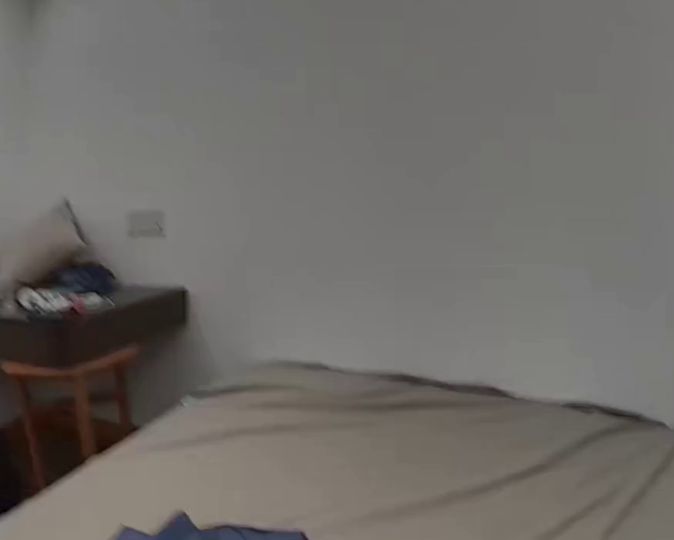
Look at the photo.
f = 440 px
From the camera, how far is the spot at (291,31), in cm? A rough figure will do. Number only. 137
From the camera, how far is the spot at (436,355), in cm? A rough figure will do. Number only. 134
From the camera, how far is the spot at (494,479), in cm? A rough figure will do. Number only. 77
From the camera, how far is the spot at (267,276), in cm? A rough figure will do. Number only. 146
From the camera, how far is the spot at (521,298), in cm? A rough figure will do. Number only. 126
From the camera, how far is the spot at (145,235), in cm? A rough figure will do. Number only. 158
